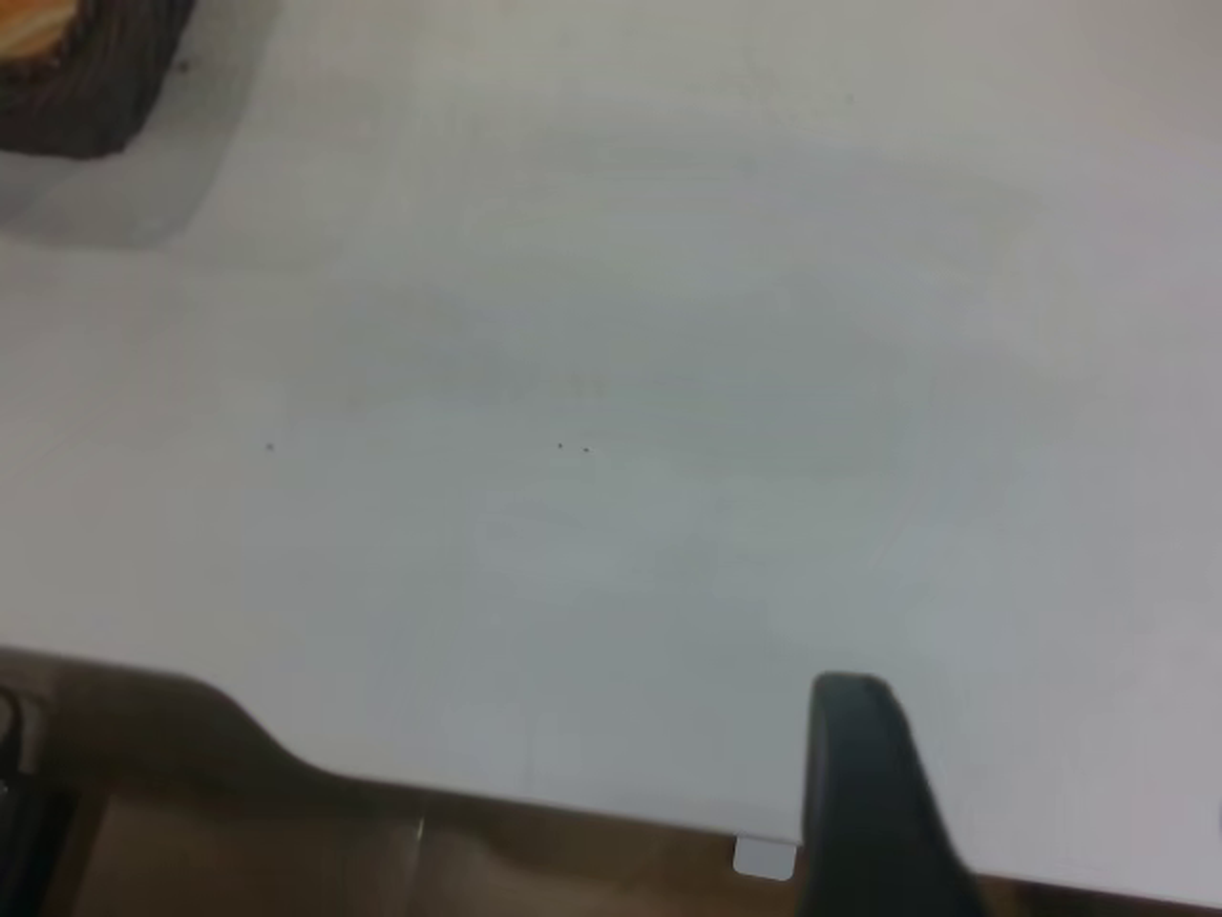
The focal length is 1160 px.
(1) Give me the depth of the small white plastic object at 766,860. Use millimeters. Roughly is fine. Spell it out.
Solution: Three hundred ninety-four millimetres.
